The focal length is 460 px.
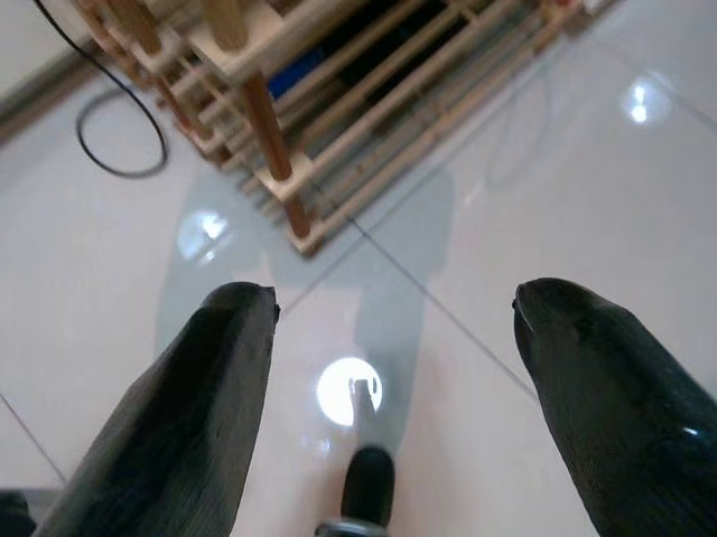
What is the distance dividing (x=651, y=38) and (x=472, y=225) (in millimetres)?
523

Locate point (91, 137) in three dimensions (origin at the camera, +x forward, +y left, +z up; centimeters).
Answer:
(80.3, 47.9, 22.6)

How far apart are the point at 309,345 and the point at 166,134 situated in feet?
1.479

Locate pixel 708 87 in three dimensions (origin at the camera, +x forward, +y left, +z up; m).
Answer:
(0.829, -0.652, 0.324)

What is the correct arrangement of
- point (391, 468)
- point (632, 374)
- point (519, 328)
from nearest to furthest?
point (632, 374) → point (519, 328) → point (391, 468)

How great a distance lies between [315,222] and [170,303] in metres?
0.281

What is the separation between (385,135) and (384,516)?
591mm

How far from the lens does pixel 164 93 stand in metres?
0.587

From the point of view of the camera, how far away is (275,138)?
40.1 centimetres

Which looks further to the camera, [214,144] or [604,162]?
[604,162]

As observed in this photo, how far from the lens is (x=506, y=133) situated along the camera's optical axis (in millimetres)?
794

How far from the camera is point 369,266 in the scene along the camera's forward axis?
73.3 centimetres

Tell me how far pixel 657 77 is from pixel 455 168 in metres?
0.433

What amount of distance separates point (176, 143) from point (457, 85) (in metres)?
0.500

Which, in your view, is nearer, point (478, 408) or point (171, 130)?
point (478, 408)

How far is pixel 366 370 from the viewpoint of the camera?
69.0 cm

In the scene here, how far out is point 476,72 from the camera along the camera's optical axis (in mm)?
785

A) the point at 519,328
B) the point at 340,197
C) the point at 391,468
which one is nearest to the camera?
the point at 519,328

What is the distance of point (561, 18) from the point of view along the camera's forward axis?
76.0 cm

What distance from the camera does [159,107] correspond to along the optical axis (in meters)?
0.793

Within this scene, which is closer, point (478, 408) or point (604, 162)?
point (478, 408)

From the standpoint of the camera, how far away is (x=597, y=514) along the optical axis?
74 mm

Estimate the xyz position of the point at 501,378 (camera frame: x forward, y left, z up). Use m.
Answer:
(0.682, -0.219, -0.178)
